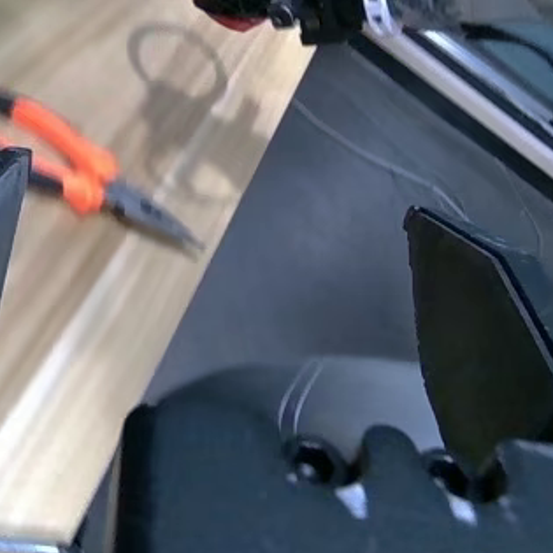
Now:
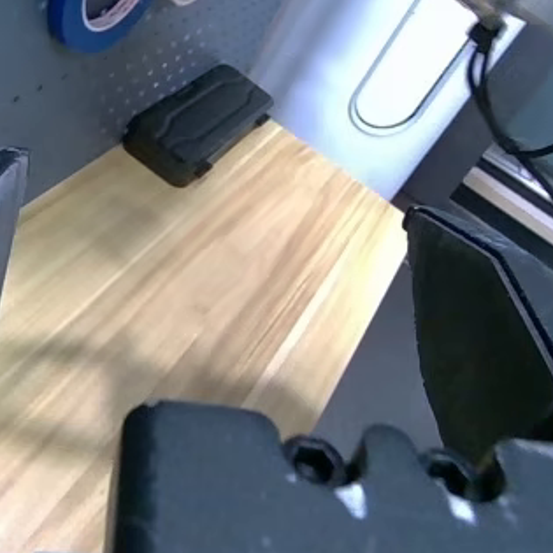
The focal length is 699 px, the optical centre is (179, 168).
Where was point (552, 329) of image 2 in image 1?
on the gripper
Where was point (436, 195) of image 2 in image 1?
hidden
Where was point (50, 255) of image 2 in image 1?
out of view
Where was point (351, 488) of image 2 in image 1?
on the gripper
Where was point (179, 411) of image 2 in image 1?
on the gripper
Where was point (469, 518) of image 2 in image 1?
on the gripper
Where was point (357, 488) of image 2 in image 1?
on the gripper
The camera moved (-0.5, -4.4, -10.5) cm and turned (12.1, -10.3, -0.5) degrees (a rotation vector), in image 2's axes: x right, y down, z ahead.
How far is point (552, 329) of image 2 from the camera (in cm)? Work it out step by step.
Same point in image 1: it moves with the camera, so can't triangulate
Depth by eye ~ 8.8 cm
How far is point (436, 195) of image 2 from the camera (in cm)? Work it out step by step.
Same point in image 1: hidden, so can't triangulate
Depth by eye ~ 189.9 cm
